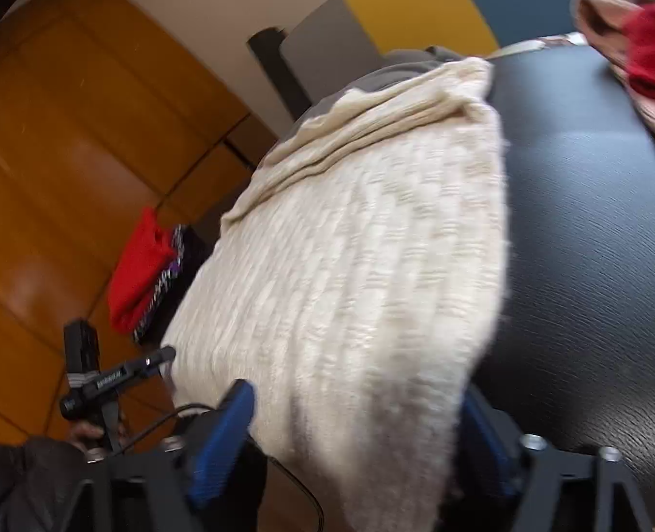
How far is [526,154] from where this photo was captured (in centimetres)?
16.1

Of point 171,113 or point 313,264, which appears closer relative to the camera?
point 313,264

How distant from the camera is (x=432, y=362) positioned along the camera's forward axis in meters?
0.12

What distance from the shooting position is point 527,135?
0.17m

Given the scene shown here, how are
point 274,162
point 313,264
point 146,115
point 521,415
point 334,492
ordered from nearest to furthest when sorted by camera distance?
point 521,415 < point 334,492 < point 313,264 < point 274,162 < point 146,115

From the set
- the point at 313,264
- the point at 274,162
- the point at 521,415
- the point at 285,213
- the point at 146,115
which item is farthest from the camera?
the point at 146,115

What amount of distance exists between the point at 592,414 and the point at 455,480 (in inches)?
2.27

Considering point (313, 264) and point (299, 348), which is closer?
point (299, 348)

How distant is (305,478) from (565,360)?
0.468ft

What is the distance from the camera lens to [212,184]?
129.8cm

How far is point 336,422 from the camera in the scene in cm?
12.5

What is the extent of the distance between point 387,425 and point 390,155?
0.23 m

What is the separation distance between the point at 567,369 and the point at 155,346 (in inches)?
23.29

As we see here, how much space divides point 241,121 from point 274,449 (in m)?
1.66

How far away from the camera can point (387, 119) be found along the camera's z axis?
0.27m

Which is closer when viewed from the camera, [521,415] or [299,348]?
[521,415]

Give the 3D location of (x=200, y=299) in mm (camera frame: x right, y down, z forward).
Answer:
(-162, 38, 350)

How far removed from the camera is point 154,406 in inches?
36.47

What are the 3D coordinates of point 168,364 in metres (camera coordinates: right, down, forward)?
(-0.199, 0.115, 0.314)

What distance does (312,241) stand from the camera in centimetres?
23.9

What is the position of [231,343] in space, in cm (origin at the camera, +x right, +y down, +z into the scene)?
(-7.8, 6.0, 22.5)

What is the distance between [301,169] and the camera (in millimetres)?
357

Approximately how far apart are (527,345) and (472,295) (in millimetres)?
36
